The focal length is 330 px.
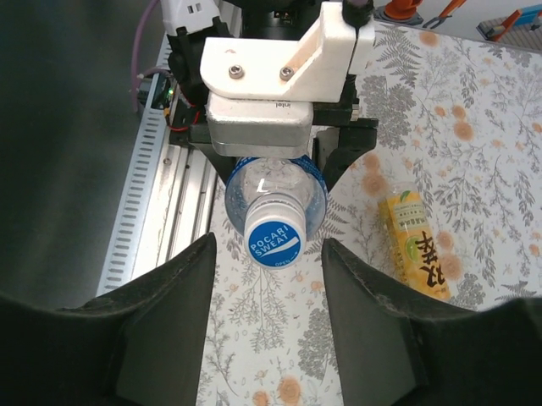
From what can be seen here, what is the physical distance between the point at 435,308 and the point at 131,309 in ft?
0.21

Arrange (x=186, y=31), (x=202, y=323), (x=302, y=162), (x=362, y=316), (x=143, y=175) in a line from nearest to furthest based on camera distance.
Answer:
1. (x=362, y=316)
2. (x=202, y=323)
3. (x=302, y=162)
4. (x=186, y=31)
5. (x=143, y=175)

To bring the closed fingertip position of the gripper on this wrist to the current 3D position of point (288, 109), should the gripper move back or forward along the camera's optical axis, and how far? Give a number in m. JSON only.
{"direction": "back", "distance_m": 0.021}

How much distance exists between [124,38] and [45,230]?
35.1 centimetres

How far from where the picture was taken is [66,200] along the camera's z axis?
473 millimetres

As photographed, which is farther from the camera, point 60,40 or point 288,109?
point 60,40

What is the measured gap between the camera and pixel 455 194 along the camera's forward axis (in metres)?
0.57

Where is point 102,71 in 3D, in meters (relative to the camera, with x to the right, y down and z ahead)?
(-0.283, -0.217, 0.551)

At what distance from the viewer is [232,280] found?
1.542 ft

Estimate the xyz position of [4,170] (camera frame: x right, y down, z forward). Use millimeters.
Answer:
(-386, -45, 475)

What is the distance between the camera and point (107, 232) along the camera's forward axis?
0.47 meters

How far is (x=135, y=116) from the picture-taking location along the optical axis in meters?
0.53

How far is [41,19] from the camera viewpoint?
0.56 meters

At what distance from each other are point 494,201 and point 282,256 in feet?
1.85

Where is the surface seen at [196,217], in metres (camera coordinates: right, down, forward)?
(-0.112, 0.024, 0.493)

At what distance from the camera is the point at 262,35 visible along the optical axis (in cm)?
20.2

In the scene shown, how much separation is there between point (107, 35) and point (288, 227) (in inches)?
23.43

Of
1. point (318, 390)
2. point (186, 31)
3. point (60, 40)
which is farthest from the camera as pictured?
point (60, 40)

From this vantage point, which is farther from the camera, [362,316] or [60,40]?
[60,40]

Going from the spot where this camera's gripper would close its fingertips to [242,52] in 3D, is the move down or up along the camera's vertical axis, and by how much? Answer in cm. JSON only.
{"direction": "up", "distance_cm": 7.9}

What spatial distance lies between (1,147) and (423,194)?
661mm

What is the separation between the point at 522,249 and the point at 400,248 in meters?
0.25

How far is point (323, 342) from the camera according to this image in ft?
1.51

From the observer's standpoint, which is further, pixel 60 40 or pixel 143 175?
pixel 60 40

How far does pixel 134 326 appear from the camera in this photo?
61mm

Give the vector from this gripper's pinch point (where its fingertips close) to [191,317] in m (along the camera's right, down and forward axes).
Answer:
(-0.023, 0.017, -0.046)

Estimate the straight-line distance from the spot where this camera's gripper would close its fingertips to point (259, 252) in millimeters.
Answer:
11
